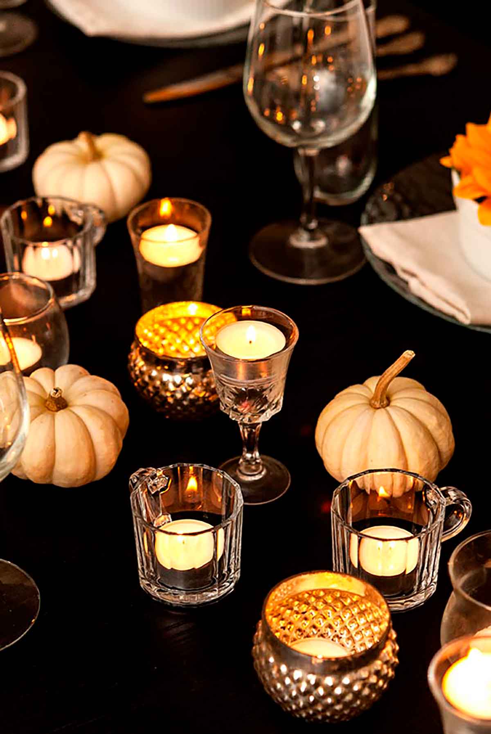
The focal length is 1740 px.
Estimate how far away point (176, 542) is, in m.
0.943
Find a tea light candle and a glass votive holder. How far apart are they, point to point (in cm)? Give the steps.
Tea light candle: pixel (186, 545), depth ≈ 94.4 cm
Glass votive holder: pixel (324, 646), depth ≈ 90.1 cm
Offset across the image ≈ 8.7 cm
Depth offset = 94.4 - 90.1 = 4.3 cm
Distance = √(offset across the image² + depth offset²) = √(8.7² + 4.3²) = 9.7 cm
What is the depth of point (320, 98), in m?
1.256
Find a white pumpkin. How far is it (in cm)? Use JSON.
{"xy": [384, 428], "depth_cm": 102.0}
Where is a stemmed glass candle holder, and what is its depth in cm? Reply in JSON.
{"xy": [251, 388], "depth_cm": 100.0}
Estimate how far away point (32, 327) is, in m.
1.113
